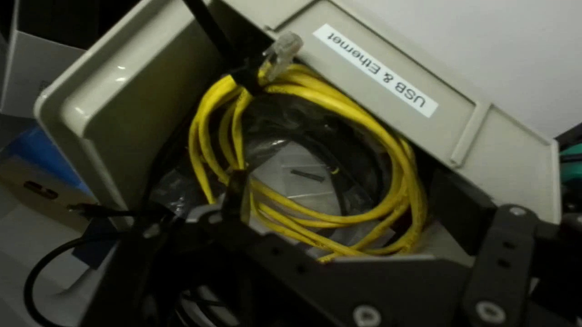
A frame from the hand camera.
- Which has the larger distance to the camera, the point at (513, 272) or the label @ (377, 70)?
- the label @ (377, 70)
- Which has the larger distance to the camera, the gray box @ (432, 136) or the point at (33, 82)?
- the point at (33, 82)
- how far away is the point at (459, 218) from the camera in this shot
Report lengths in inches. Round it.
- 5 in
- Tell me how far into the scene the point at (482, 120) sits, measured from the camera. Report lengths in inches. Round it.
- 7 in
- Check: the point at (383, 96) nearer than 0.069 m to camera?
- no
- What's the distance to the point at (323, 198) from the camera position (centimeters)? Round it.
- 26 cm
